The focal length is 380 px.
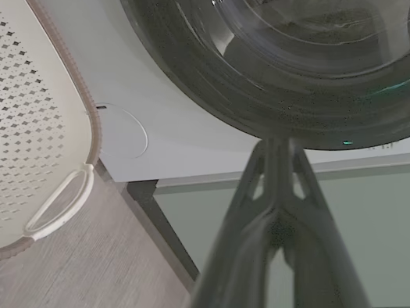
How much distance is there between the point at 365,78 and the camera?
18.39 inches

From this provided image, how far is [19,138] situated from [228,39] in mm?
307

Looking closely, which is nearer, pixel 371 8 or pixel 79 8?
pixel 371 8

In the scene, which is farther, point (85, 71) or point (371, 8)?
point (85, 71)

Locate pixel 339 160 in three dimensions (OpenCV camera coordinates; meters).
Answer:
(0.199, 0.011, 0.557)

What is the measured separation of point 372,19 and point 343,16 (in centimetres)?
3.5

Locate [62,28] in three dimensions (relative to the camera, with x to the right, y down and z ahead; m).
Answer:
(-0.196, -0.175, 0.562)

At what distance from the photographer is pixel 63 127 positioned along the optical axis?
54.7 centimetres

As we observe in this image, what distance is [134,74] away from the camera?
57.4 centimetres

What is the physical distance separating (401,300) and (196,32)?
0.690 m

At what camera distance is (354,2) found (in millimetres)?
427

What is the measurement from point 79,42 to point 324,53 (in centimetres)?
34.3

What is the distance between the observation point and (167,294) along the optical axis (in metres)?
0.956

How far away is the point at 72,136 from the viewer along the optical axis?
1.782 feet

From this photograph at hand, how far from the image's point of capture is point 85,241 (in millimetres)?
730

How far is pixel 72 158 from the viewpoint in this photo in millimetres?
534

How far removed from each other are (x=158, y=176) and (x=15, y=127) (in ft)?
0.765

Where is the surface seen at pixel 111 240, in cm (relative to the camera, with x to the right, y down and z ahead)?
(-16.8, 15.6, 78.9)

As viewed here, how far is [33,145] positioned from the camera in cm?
56.0

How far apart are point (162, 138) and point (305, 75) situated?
0.257 metres
